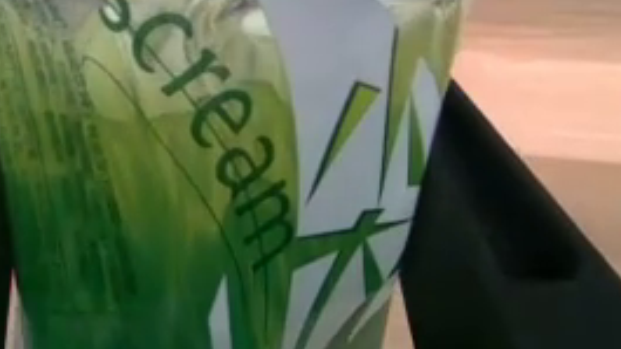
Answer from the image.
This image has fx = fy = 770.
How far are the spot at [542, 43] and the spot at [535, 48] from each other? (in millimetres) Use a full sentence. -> Measured point to point, the spot at [542, 43] and the spot at [535, 48] are 6 millimetres apart.
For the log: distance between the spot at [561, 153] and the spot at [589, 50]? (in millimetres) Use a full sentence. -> The direct distance between the spot at [561, 153] and the spot at [589, 50] works out to 79 millimetres.
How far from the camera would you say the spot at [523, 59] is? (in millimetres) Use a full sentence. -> The spot at [523, 59] has a depth from the camera of 595 millimetres.
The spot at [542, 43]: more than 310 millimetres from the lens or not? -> Yes.
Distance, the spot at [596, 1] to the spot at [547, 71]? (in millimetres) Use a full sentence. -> Between the spot at [596, 1] and the spot at [547, 71], the distance is 59 millimetres.
